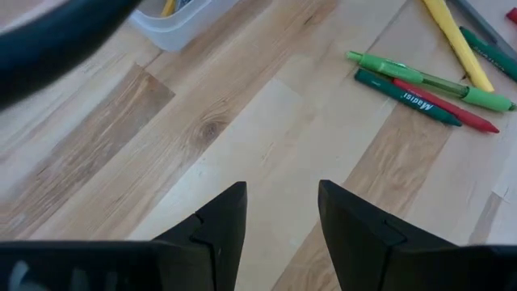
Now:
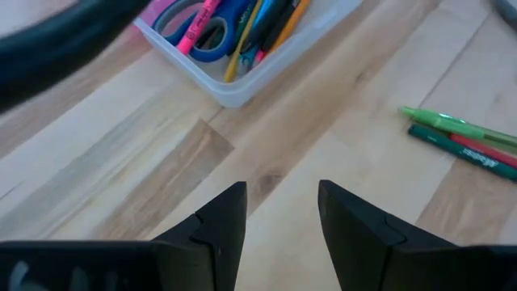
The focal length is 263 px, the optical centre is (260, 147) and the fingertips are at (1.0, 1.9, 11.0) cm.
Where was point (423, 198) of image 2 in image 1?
[364, 142]
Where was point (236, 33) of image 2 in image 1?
out of view
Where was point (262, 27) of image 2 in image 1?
out of view
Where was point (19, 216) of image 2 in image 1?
out of view
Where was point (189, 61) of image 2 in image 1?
out of view
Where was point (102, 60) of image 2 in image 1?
out of view
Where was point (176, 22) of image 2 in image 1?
out of view
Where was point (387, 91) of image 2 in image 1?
[336, 35]
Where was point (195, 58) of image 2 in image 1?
out of view
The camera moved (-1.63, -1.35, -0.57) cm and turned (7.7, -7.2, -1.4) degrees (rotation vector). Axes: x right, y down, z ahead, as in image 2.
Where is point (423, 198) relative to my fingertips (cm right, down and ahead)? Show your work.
Match in image 1: (364, 142)
Lens distortion: small
Corrected for the turn = (364, 142) rotated by (-7.7, 7.2, 1.4) degrees = (405, 181)
Parallax in x = 405 − 423 = -18 px
Pixels from centre = 405 − 260 = 145 px
Depth = (focal length × move right − pixels from centre × move ahead) ÷ parallax = (263 × (-1.63) − 145 × (-0.57)) ÷ (-18) = (-428.69 − (-82.65)) ÷ (-18) = -346.04 ÷ (-18) = 19.2 cm
Right of the camera ≈ 12.1 cm
Down from the camera ≈ 3.8 cm
From the fingertips = (right, down, depth) − fingertips = (12.1, 3.8, 19.2) − (1.0, 1.9, 11.0) = (11.1, 1.9, 8.2) cm
Would the fingertips close on that exact spot? no
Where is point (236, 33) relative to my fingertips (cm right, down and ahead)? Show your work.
Match in image 1: out of view, so can't triangulate
Depth ≈ 23.1 cm
Right of the camera = (x − centre x) × depth ÷ focal length = (236 − 260) × 23.1 ÷ 263 = -2.1 cm
Down from the camera = (y − centre y) × depth ÷ focal length = (33 − 147) × 23.1 ÷ 263 = -10.0 cm
From the fingertips = (right, down, depth) − fingertips = (-2.1, -10.0, 23.1) − (1.0, 1.9, 11.0) = (-3.1, -11.9, 12.1) cm
Would the fingertips close on that exact spot? no
